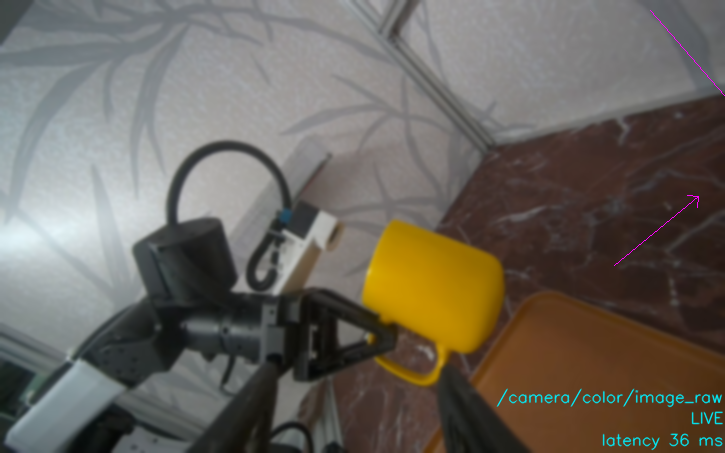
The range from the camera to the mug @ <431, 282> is 188 mm.
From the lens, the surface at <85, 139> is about 540 mm away.
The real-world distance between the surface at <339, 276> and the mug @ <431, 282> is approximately 526 mm.
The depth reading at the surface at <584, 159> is 414 mm.
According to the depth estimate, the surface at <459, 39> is 525 mm from the camera.
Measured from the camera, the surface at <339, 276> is 698 mm away.
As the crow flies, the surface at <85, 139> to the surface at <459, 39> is 809 mm.
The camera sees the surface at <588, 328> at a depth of 277 mm.
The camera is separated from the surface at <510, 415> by 291 mm.
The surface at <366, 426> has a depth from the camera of 466 mm.
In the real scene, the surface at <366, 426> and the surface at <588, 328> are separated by 383 mm, point to point.
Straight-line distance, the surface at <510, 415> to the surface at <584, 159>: 384 mm.
